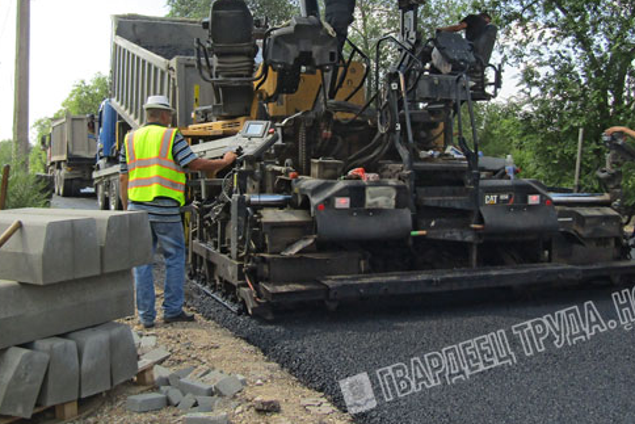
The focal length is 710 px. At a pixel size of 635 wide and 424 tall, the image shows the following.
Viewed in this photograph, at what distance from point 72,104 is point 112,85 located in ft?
113

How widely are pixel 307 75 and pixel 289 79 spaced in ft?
1.49

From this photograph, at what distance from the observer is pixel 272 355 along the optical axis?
4033mm

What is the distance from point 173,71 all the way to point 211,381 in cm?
473

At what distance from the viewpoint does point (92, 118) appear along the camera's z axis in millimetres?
16356

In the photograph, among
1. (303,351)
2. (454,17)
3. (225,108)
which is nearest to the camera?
(303,351)

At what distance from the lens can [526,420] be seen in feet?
9.84

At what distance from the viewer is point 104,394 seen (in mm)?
3354

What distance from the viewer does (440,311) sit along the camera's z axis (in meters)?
4.85

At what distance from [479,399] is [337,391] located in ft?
2.12

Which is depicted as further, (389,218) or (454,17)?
(454,17)

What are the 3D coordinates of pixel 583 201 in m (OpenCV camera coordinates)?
(2.13, -0.09, 5.71)

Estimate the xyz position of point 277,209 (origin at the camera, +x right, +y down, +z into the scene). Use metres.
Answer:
(-0.28, -0.02, 4.88)

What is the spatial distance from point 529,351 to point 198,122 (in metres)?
3.93

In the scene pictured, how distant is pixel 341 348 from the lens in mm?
3945

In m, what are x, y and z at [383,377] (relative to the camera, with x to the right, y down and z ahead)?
(0.32, 0.80, 3.53)

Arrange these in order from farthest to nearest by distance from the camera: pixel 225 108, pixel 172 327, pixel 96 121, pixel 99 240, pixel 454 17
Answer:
pixel 454 17, pixel 96 121, pixel 225 108, pixel 172 327, pixel 99 240

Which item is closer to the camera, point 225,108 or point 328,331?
point 328,331

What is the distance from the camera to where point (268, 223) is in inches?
180

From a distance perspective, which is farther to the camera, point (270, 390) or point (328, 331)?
point (328, 331)

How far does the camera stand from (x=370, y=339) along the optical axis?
13.5 feet

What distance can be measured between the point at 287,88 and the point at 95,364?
3.03m

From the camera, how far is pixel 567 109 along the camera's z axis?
536 inches
